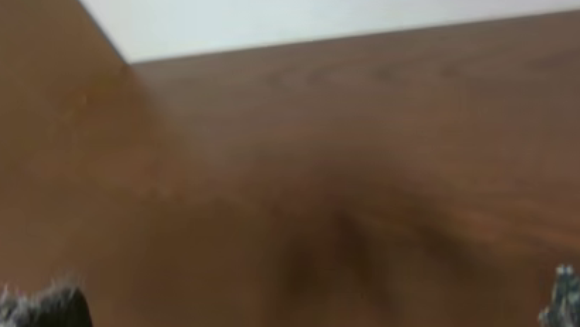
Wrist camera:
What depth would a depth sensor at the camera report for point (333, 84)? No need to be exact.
About 65 cm.
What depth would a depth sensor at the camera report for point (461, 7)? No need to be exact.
About 61 cm.
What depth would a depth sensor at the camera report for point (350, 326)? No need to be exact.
About 38 cm.
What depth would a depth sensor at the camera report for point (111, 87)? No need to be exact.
About 104 cm.
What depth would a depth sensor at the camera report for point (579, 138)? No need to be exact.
About 41 cm.
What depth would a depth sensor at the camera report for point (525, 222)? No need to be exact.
About 37 cm.
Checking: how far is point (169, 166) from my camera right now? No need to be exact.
Point (169, 166) sits about 68 cm away.
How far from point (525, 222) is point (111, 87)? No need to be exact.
Roughly 92 cm in a straight line.
